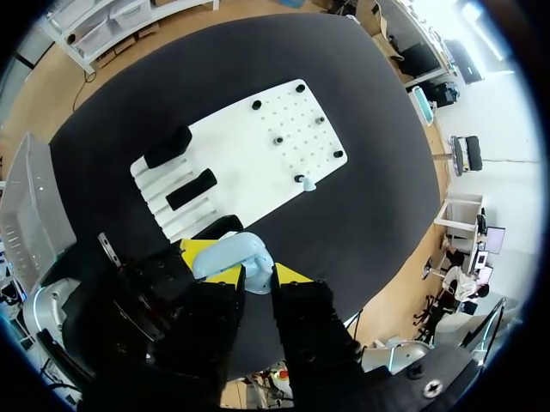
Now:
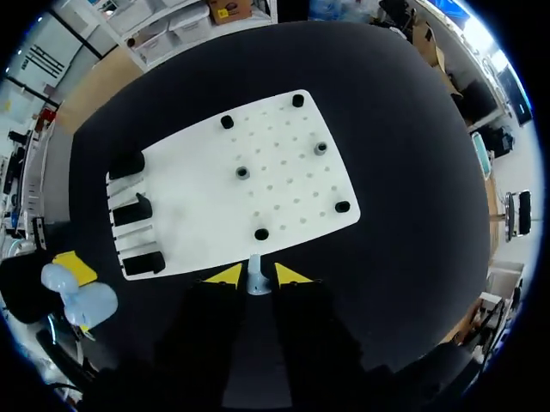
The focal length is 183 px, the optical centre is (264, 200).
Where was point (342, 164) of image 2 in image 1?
[331, 128]
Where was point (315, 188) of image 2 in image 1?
[321, 145]
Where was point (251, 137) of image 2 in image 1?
[274, 115]
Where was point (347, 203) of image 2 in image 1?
[341, 152]
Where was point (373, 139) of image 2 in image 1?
[345, 110]
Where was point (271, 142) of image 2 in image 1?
[289, 117]
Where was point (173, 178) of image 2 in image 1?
[220, 152]
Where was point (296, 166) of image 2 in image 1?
[307, 132]
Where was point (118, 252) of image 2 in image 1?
[169, 239]
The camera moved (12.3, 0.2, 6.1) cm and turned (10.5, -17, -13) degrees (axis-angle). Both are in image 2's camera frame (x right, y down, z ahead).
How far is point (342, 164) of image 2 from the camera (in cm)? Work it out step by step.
Match in image 1: (331, 128)
Lens distortion: too large to triangulate
Depth ≈ 17.0 cm
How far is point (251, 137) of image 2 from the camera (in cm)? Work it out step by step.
Match in image 1: (274, 115)
Lens distortion: too large to triangulate
Depth ≈ 17.9 cm
